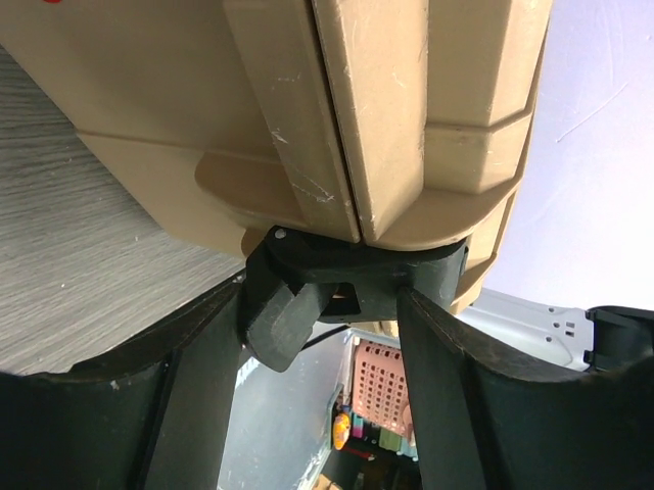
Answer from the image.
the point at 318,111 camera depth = 9cm.
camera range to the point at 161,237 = 29cm.
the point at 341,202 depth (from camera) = 12cm.
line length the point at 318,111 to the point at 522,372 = 7cm.
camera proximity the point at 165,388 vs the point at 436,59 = The point at 165,388.
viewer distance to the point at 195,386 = 9cm.
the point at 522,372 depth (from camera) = 7cm.
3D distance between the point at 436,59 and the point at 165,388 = 10cm.
